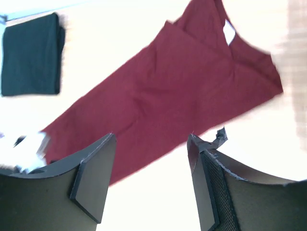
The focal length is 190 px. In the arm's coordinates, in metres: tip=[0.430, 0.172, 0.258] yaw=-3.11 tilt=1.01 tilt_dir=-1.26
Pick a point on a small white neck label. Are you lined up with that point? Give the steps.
Small white neck label: at (230, 33)
Spot straight below the gripper: (201, 134)
Gap right in the picture ≈ 0.057 m
Gap up in the picture ≈ 0.190 m
Picture right, in the arm's axes = (cos(yaw), sin(yaw)) = (cos(-3.11), sin(-3.11)) = (-1.000, -0.032)
Picture up, in the arm's axes = (-sin(yaw), cos(yaw)) = (0.032, -1.000)
Move = gap right × picture right + gap up × picture up = 0.057 × (-1.000, -0.032) + 0.190 × (0.032, -1.000) = (-0.051, -0.192) m
New position = tip + move = (0.430, 0.172) + (-0.051, -0.192) = (0.379, -0.020) m
Length of the move = √((-0.051)² + (-0.192)²) = 0.199 m
Lined up (within 0.02 m)? 0.199 ≥ 0.02, so no
